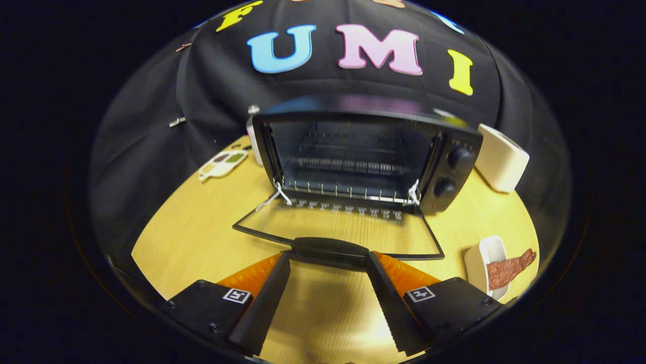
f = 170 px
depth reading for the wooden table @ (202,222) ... 277 millimeters.
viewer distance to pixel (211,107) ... 570 millimeters.
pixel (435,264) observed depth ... 189 millimeters.
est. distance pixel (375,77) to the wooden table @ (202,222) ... 799 millimeters.
